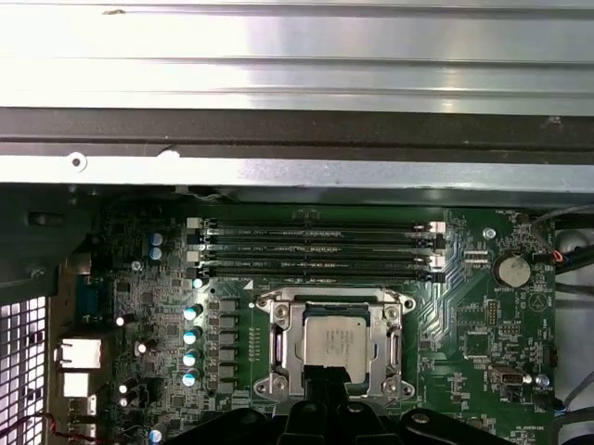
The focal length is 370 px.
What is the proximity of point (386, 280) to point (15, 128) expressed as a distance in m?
0.203

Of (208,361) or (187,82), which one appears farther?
(187,82)

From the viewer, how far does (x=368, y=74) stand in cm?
26.2

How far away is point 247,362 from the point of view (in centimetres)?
23.6

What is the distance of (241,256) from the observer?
23.7 centimetres

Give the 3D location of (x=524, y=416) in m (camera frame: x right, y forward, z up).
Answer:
(0.148, 0.235, -0.122)

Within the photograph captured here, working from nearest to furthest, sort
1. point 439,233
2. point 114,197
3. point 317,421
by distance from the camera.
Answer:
1. point 317,421
2. point 114,197
3. point 439,233

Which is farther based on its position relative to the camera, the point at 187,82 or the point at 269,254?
the point at 187,82

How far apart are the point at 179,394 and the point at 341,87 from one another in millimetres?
236

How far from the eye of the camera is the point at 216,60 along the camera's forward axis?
263 millimetres

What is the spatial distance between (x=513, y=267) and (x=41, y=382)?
28.6 centimetres

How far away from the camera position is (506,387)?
23.4 cm

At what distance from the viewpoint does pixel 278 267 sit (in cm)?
23.7

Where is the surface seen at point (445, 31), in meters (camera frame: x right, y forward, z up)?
(0.107, 0.261, 0.141)

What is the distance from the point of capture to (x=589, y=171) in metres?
0.089

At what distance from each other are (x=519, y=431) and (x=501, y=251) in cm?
11.7

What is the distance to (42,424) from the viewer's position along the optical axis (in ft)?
0.655

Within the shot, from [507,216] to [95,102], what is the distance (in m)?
0.240

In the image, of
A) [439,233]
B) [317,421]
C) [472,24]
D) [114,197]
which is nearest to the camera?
[317,421]

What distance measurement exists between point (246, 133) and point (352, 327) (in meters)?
0.170

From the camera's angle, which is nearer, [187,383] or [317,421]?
[317,421]

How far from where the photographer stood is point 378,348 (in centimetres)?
22.9

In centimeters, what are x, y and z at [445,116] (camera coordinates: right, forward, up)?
(3.6, 8.8, 2.7)
